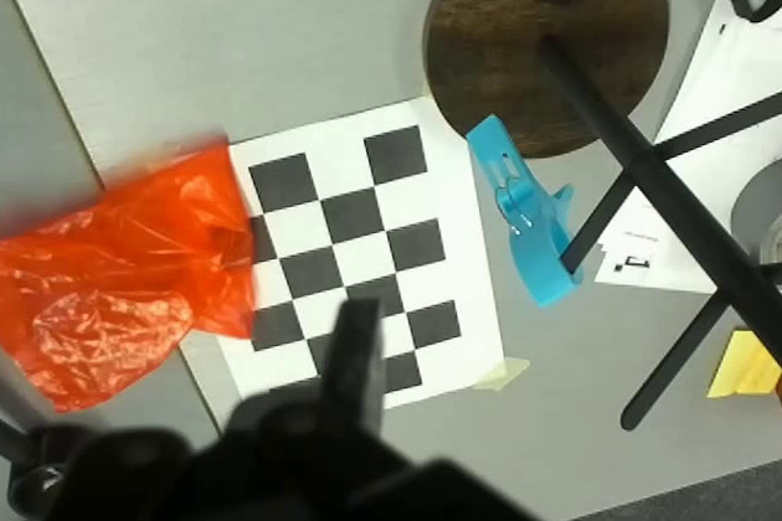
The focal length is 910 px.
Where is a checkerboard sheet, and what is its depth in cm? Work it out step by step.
Pixel: (355, 248)
Opposite edges: (252, 281), (484, 238)
Size in the image = √((484 - 252)² + (281 - 238)²) = 236 px
Actual size ≈ 17.8 cm
Depth = focal length · actual size / size in the image = 910 · 17.8 / 236 = 68.6 cm
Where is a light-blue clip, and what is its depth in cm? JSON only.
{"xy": [538, 231], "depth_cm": 48.0}
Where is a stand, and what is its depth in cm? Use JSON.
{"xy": [704, 223], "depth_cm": 41.2}
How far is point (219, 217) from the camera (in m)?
0.630
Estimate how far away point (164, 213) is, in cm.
61.6
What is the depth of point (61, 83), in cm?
56.7
